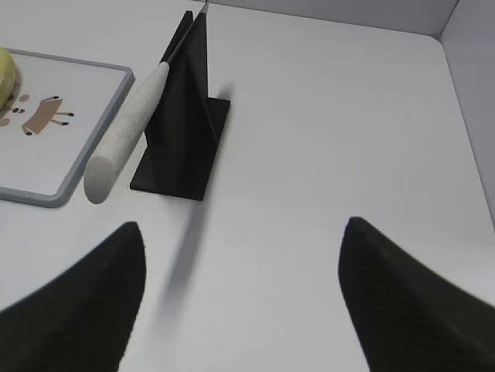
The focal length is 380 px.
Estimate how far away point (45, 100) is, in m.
0.472
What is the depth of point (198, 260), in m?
0.361
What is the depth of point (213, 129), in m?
0.436
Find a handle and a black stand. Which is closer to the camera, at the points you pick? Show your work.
Handle: pixel (112, 153), depth: about 24.5 cm
Black stand: pixel (184, 128), depth: about 39.2 cm
Compare the depths: 24.5 < 39.2
Closer: handle
